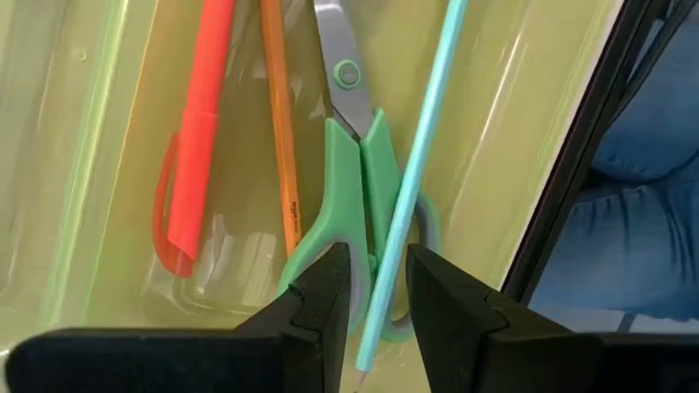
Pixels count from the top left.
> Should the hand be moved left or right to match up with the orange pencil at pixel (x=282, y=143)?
left
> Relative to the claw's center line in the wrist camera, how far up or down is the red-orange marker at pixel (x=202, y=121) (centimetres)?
3.8 up
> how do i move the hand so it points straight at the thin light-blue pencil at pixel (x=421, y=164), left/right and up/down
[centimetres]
1.9 right and 1.9 up
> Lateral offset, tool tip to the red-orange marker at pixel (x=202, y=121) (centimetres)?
6.5 left
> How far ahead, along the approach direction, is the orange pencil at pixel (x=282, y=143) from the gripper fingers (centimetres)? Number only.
4.3
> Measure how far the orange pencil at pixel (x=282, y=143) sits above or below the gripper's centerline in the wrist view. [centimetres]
2.8 up
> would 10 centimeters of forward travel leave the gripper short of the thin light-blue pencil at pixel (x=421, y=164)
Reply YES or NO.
NO.
